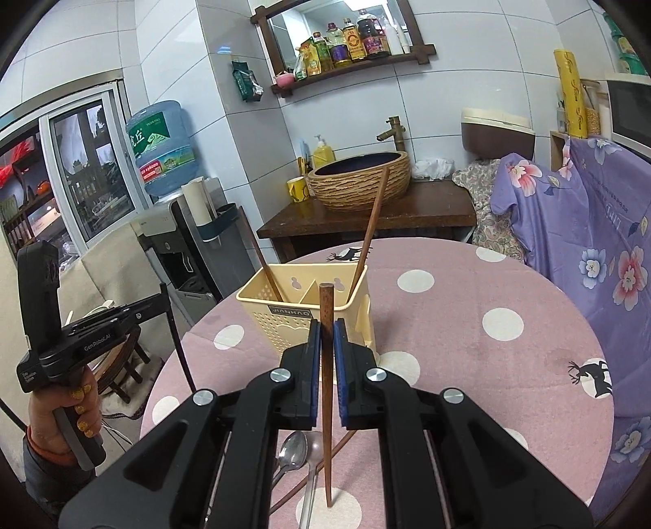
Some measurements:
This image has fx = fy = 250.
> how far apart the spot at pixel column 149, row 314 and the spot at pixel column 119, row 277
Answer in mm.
973 mm
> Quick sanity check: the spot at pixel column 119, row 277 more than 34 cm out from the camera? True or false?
true
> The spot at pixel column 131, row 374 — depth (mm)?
491 mm
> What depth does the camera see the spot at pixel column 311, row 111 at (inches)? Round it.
41 in
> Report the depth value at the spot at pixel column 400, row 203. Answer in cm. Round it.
80 cm
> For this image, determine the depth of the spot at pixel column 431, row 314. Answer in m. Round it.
0.37 m
